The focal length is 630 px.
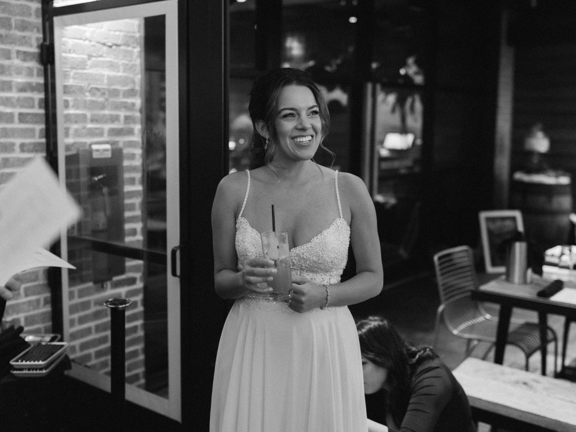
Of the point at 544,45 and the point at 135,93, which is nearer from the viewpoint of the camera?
the point at 135,93

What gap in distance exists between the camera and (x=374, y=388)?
2.04 meters

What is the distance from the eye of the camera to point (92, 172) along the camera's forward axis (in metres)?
3.01

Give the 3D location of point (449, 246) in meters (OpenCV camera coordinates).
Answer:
(1.87, 0.36, 7.24)

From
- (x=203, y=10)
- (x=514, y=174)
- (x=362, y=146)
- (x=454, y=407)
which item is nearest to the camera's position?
(x=454, y=407)

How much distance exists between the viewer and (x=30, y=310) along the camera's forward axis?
315 cm

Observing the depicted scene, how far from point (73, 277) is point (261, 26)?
2.30 m

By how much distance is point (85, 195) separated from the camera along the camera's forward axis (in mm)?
3053

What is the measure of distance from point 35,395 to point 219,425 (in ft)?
4.09

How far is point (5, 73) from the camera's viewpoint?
9.64 feet

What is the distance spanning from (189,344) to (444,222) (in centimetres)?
503

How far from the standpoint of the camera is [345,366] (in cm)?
181

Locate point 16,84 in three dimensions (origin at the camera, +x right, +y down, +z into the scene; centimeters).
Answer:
(-128, -62, 299)

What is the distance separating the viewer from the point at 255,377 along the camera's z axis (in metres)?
1.82

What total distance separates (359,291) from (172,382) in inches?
51.0

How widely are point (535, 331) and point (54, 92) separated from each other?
9.59 ft

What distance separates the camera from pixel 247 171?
1.97 metres

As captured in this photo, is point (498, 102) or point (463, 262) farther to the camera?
point (498, 102)

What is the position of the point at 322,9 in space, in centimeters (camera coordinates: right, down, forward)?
(29, -174, 528)

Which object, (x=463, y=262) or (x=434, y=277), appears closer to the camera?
(x=463, y=262)

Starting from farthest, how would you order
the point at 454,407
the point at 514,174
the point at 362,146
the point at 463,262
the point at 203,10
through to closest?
the point at 514,174, the point at 362,146, the point at 463,262, the point at 203,10, the point at 454,407

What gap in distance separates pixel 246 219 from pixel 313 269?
245 mm

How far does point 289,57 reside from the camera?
4907mm
